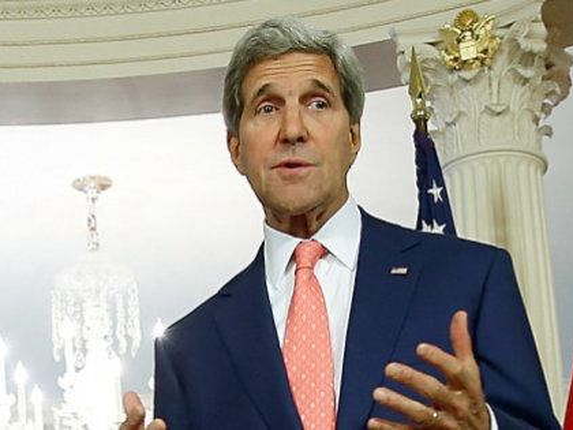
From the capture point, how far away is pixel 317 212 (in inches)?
107

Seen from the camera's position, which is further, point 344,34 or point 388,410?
point 344,34

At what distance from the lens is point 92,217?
13188 mm

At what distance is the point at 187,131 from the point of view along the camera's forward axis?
11.8m

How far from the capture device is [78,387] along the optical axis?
43.8ft

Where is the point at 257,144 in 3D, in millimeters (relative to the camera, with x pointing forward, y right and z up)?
(2724, -51, 122)

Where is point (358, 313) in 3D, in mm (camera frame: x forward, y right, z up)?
(2618, 119, -163)

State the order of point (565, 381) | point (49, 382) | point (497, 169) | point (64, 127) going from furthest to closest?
point (49, 382) → point (565, 381) → point (64, 127) → point (497, 169)

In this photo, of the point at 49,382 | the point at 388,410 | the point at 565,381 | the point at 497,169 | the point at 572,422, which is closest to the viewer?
the point at 388,410

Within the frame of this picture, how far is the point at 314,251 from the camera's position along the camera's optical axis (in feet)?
8.95

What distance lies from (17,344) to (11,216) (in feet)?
9.71

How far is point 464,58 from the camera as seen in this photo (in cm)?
798

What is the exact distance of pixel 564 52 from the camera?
837 centimetres

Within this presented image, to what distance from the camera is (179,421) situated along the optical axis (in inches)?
108

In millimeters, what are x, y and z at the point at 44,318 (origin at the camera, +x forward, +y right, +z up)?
(15487, -2367, -1014)

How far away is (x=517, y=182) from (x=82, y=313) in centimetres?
730

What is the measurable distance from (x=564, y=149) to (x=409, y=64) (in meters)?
3.73

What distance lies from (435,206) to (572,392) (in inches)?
47.1

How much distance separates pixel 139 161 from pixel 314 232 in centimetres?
986

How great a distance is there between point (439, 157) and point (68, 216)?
6077 mm

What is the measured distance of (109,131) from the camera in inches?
475

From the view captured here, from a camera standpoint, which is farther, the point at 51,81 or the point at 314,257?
the point at 51,81

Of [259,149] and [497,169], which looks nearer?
[259,149]
